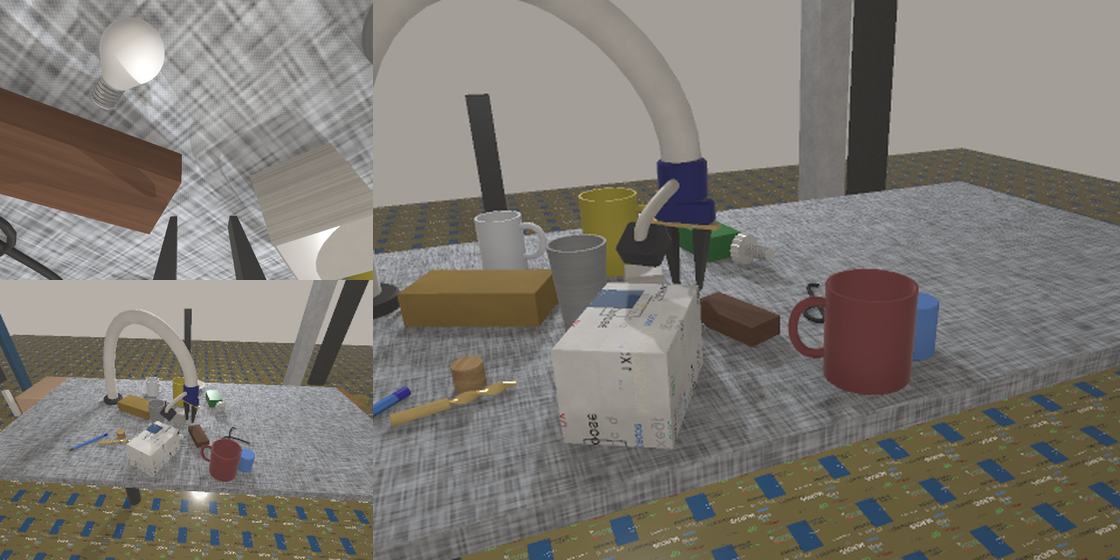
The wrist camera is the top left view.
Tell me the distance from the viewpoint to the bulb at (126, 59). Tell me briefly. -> Estimated at 89 millimeters.
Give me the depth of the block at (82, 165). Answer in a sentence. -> It's 119 millimeters away.
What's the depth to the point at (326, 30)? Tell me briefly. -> 108 millimeters or so.
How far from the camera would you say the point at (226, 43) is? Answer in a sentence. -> The point at (226, 43) sits about 110 millimeters away.
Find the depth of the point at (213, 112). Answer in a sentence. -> It's about 130 millimeters away.
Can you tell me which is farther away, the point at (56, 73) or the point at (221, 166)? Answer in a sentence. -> That would be the point at (221, 166).
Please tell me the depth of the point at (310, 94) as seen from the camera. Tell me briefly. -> Estimated at 124 millimeters.
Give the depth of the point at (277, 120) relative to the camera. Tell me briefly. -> Roughly 133 millimeters.
